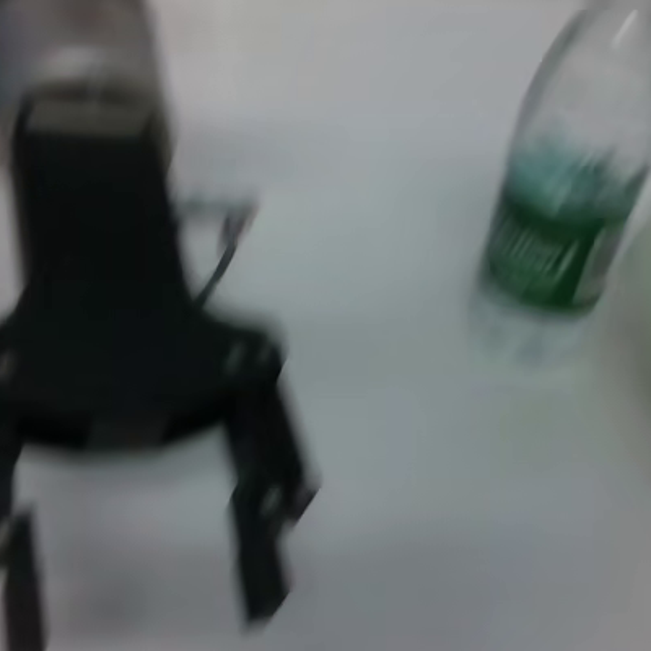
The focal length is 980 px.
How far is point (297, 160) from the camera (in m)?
0.566
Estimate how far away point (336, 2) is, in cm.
73.9
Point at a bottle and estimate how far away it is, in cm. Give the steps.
Location: (593, 113)
Edges: (514, 135), (646, 179)
Size in the image = sqrt((646 - 514)^2 + (179 - 135)^2) = 139 px
Real size: about 5.7 cm
Depth = focal length * real size / size in the image = 980 * 5.7 / 139 = 40.2 cm
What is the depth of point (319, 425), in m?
0.412
